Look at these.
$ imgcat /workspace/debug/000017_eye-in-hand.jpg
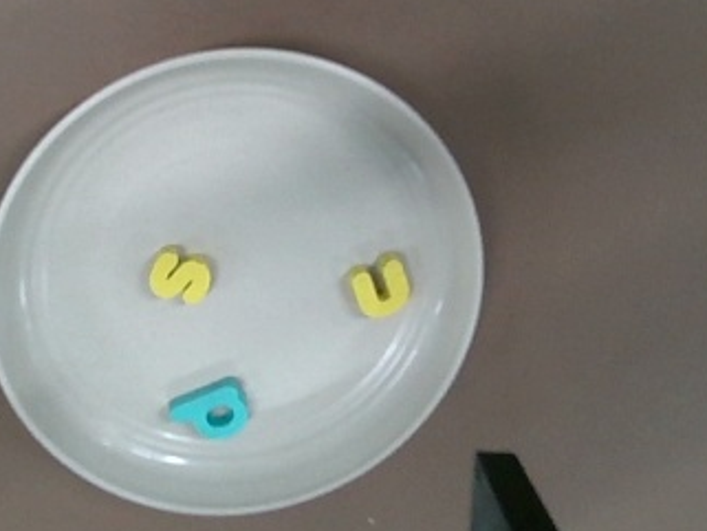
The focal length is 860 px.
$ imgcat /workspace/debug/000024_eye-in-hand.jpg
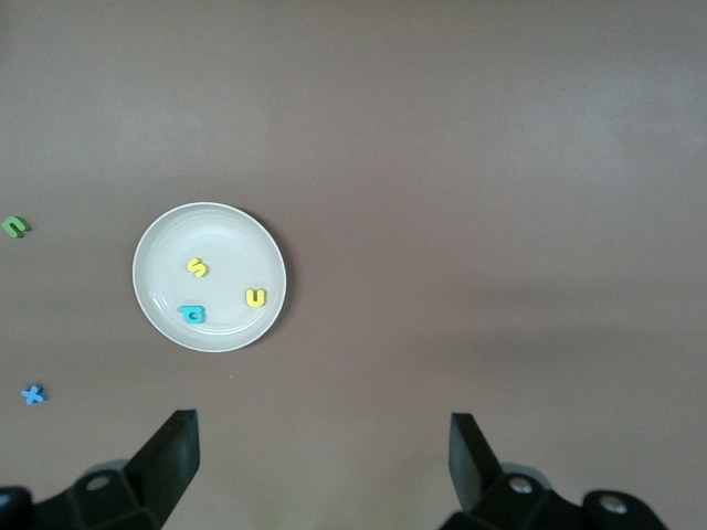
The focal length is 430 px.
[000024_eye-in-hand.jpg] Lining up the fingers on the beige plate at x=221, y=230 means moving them 0.161 m to the left and 0.061 m up.
